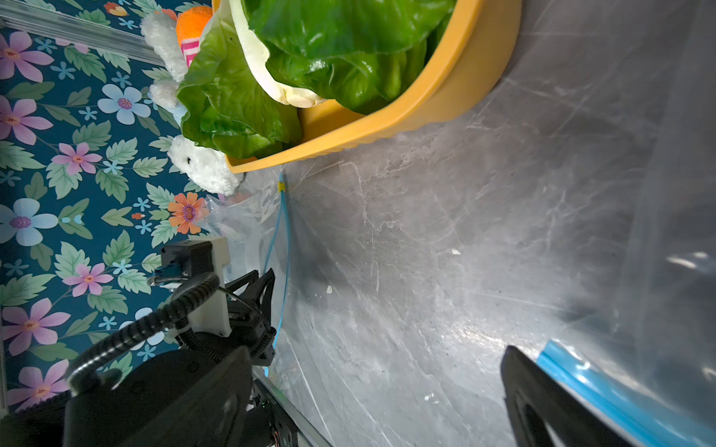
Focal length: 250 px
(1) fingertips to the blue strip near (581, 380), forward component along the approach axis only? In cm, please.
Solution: 1.4 cm
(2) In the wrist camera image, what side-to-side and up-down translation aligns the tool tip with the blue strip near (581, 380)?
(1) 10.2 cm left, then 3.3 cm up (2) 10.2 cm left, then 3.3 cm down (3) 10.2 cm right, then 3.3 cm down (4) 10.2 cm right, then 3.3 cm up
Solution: (3)
